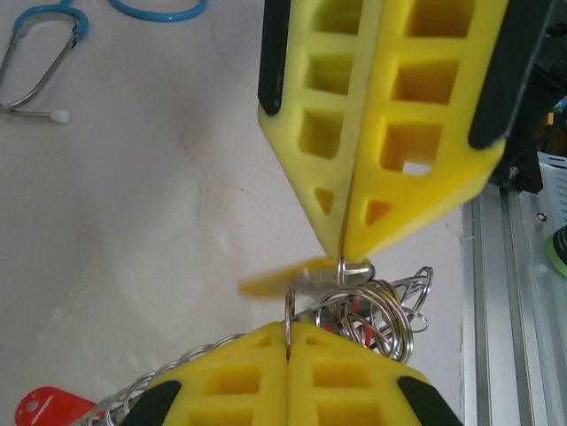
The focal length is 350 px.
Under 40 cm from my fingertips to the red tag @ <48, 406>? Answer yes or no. Yes.
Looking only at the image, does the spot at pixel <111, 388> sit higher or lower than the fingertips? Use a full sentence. The spot at pixel <111, 388> is lower in the image.
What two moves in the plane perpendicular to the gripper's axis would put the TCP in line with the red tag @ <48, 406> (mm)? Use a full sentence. The in-plane displacement from the gripper axis to the red tag @ <48, 406> amounts to 131 mm left and 106 mm down.
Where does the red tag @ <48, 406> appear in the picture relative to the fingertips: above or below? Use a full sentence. The red tag @ <48, 406> appears below the fingertips in the picture.
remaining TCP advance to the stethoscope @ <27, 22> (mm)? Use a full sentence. Moving straight along its axis, the tool tip reaches the level of the stethoscope @ <27, 22> after 343 mm.
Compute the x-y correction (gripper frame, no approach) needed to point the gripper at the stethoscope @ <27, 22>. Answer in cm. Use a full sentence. To center the stethoscope @ <27, 22> on the tool axis, the gripper moves 27.5 cm left and 9.4 cm up.
